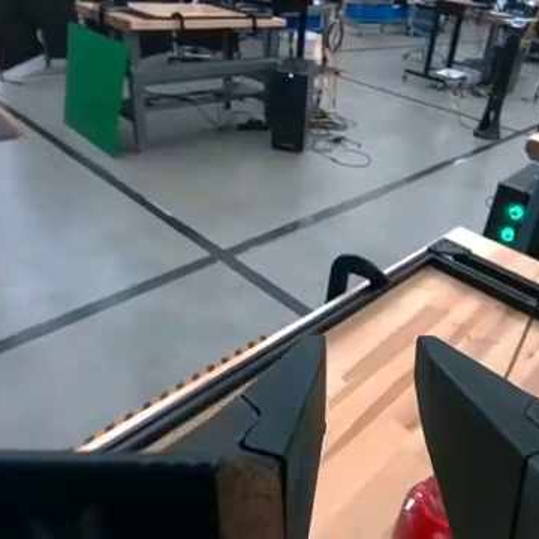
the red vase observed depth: 29.7 cm.
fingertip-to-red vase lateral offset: Right: 4.6 cm.
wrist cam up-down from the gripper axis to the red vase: Down: 17.7 cm.
